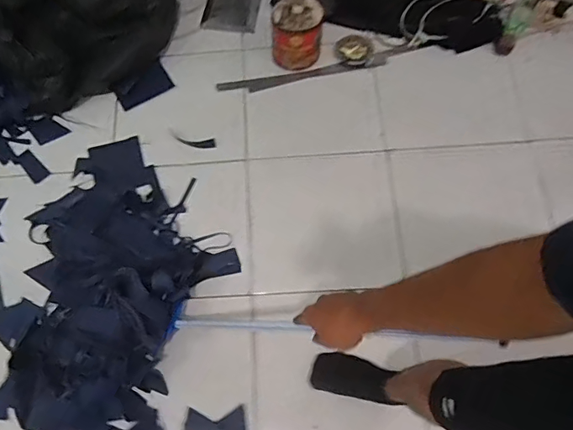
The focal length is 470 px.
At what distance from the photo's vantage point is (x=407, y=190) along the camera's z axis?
4.480 ft

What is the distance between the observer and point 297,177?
1.351 metres

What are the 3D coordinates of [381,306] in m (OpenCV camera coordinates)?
(0.105, 0.102, 0.522)

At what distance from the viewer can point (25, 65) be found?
1.356 meters

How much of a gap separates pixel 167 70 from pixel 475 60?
94.9cm

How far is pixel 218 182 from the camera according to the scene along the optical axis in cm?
132.9

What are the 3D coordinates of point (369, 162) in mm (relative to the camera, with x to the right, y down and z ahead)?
(234, -148, 1372)

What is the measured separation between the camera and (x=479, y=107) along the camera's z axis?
1.487 m

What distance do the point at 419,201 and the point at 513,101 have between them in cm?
45.7

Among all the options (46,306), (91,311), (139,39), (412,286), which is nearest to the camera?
(412,286)

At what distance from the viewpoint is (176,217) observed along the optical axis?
127.7cm

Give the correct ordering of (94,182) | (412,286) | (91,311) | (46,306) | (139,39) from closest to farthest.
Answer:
(412,286) → (91,311) → (46,306) → (94,182) → (139,39)

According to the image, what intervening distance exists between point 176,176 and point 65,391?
24.92 inches

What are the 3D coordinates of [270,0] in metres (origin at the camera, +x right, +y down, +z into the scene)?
(-0.052, -0.659, 1.493)

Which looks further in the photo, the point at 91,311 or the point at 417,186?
the point at 417,186

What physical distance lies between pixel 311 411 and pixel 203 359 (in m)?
0.291

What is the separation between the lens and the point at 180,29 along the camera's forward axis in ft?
4.877

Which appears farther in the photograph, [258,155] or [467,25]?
[467,25]

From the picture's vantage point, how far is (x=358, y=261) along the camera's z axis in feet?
3.930

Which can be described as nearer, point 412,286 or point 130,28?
point 412,286

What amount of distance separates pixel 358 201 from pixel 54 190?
86.2 cm

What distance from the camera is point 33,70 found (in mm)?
1366

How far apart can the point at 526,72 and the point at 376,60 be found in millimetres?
456
